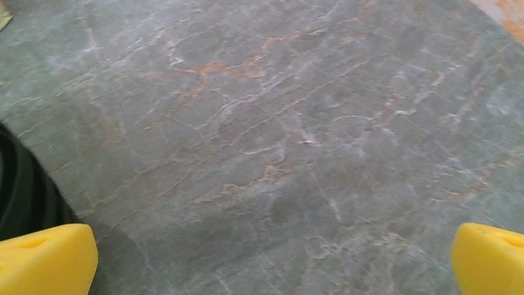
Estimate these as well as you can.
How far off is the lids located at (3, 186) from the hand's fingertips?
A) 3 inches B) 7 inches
A
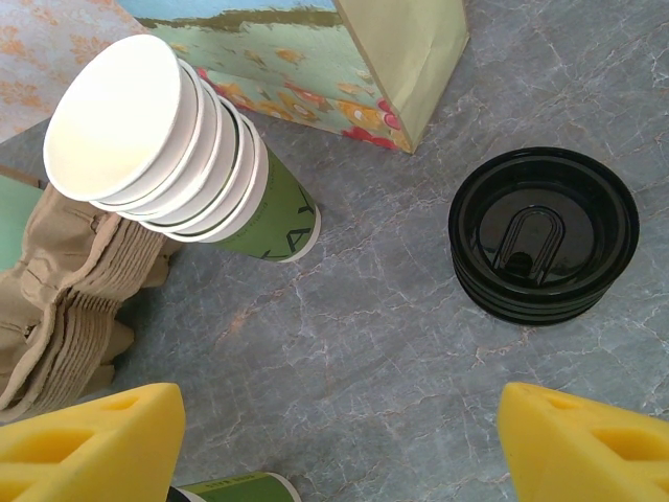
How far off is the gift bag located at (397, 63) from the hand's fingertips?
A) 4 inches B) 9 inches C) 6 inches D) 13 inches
B
